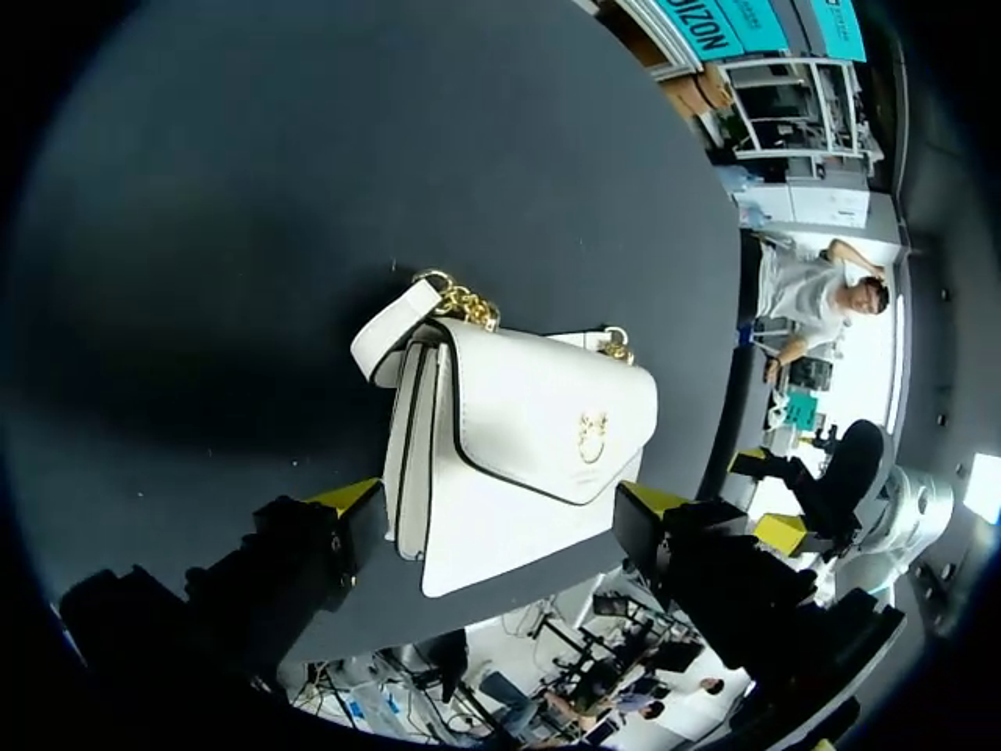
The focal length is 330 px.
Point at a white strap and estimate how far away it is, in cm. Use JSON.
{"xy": [383, 335], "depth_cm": 14.5}
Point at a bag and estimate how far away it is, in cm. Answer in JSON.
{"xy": [520, 429], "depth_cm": 16.2}
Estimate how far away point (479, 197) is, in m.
0.190
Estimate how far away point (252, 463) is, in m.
0.135
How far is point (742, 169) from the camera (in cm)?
223.8
